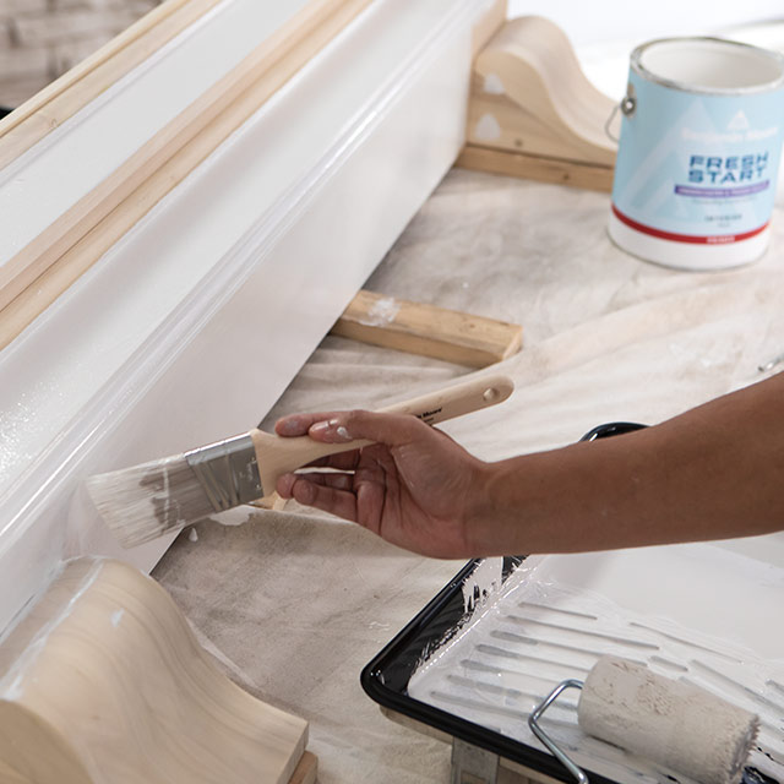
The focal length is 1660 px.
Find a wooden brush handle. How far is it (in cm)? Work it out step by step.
Location: (419, 407)
Endpoints: (260, 463), (510, 382)
Apparent size = sqrt((510 - 260)**2 + (463 - 382)**2) = 263 px
True size ~ 17.1 cm
Distance = focal length * true size / apparent size = 1660 * 17.1 / 263 = 107.9 cm
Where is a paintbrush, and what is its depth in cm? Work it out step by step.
Location: (245, 467)
Endpoints: (98, 511), (510, 382)
Apparent size = sqrt((510 - 98)**2 + (511 - 382)**2) = 432 px
True size ~ 27.9 cm
Distance = focal length * true size / apparent size = 1660 * 27.9 / 432 = 107.2 cm
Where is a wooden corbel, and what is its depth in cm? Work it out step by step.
Location: (538, 110)
Endpoints: (495, 34), (580, 186)
Apparent size = sqrt((580 - 495)**2 + (186 - 34)**2) = 174 px
True size ~ 18.5 cm
Distance = focal length * true size / apparent size = 1660 * 18.5 / 174 = 176.5 cm
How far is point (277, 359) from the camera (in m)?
1.33
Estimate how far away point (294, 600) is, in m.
1.22
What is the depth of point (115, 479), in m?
1.07
